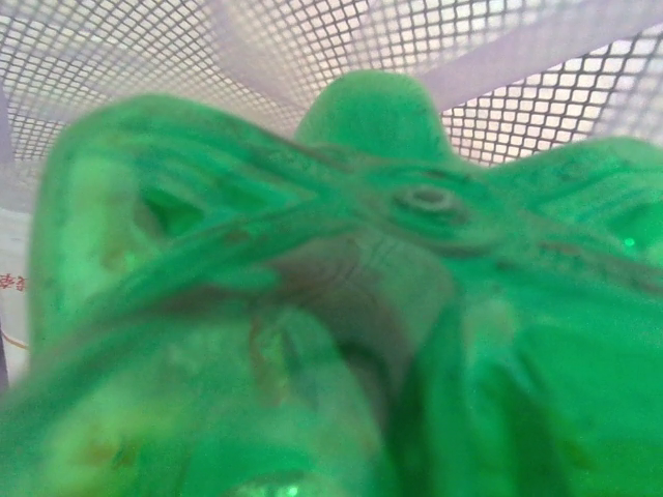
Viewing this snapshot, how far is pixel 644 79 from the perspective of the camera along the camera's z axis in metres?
0.40
